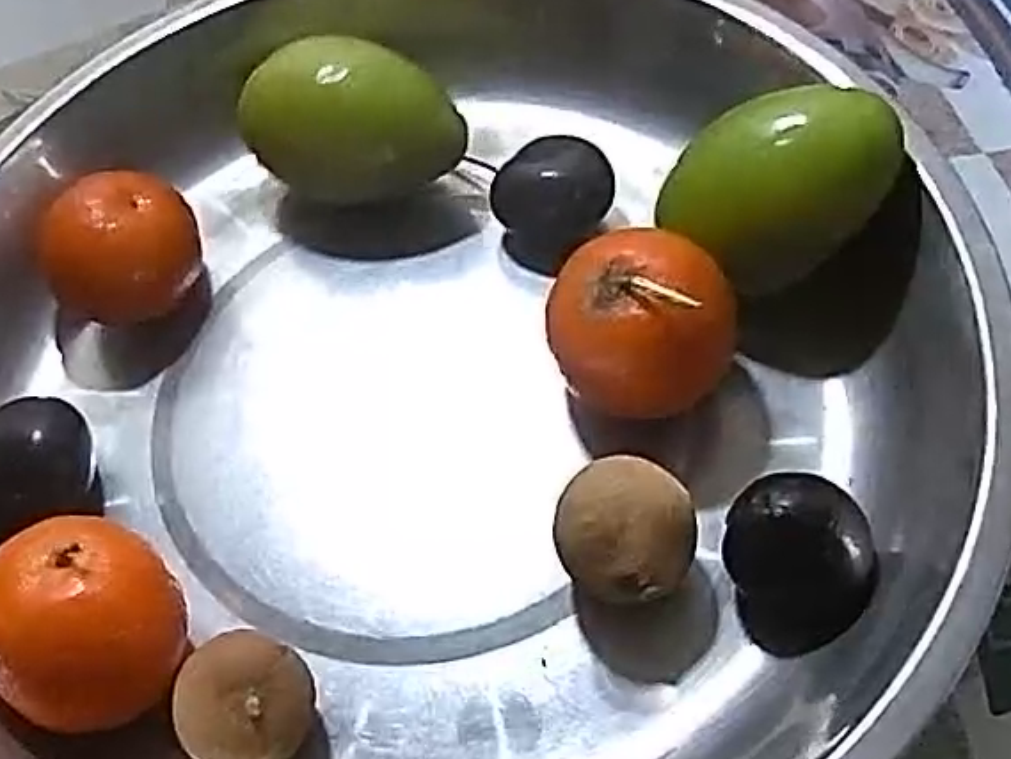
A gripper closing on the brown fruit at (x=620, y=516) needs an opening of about 0.025 metres.
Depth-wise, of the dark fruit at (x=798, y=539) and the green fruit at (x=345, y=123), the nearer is the dark fruit.
